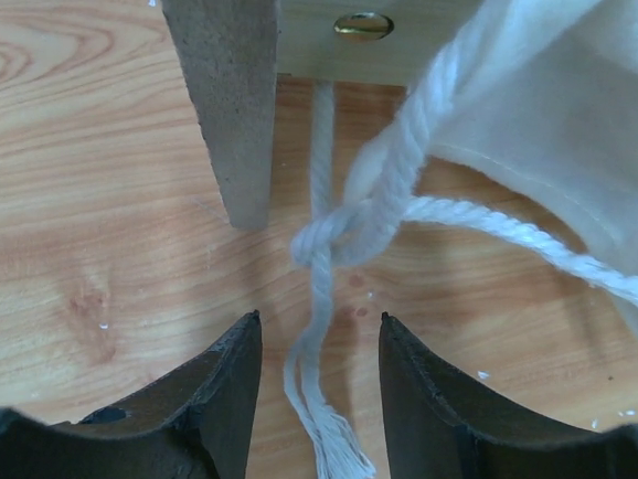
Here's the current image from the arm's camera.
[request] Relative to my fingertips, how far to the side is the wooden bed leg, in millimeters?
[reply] 10 millimeters left.
